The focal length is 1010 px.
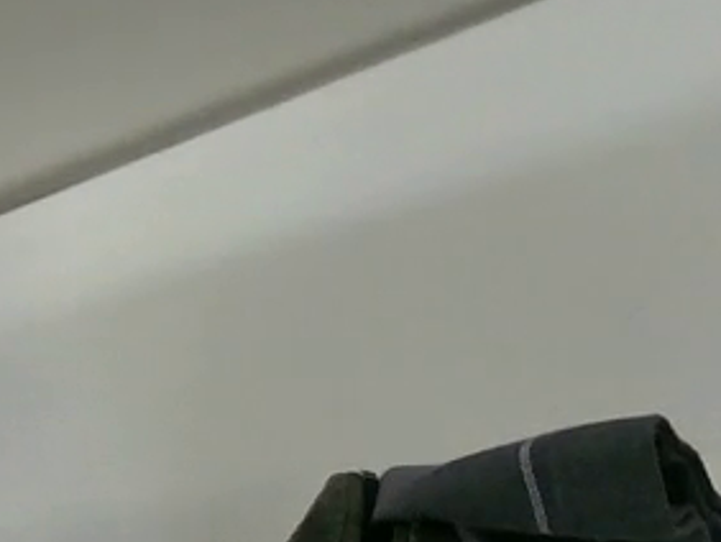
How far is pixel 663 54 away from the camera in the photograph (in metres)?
0.529

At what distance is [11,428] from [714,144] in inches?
21.26

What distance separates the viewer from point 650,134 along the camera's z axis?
52.2 cm

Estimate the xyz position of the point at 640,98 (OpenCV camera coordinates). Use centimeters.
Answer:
(14.8, -9.0, 53.0)

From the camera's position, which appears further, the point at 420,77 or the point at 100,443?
the point at 100,443

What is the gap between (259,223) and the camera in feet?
2.178

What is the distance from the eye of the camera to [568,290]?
1.720 ft

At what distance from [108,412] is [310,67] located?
0.893 feet

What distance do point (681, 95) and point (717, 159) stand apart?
4.2 centimetres

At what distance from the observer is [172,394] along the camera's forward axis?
2.200 ft

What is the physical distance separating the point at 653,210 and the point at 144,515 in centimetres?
38.0

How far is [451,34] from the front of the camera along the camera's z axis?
2.016ft

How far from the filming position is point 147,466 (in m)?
0.669

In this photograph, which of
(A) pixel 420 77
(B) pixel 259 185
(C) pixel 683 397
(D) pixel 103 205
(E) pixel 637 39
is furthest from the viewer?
(D) pixel 103 205

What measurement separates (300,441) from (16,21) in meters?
0.285

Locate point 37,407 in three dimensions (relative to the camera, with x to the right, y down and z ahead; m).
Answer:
(-0.237, 0.101, 0.746)

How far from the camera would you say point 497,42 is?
592mm

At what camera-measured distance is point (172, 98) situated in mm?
680

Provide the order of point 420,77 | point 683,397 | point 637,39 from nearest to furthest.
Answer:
point 683,397, point 637,39, point 420,77

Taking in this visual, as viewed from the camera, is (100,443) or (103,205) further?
(103,205)

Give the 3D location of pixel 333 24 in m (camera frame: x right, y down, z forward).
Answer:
(-0.015, -0.142, 0.603)

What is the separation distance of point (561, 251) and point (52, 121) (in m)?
0.366

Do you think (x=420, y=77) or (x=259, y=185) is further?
(x=259, y=185)
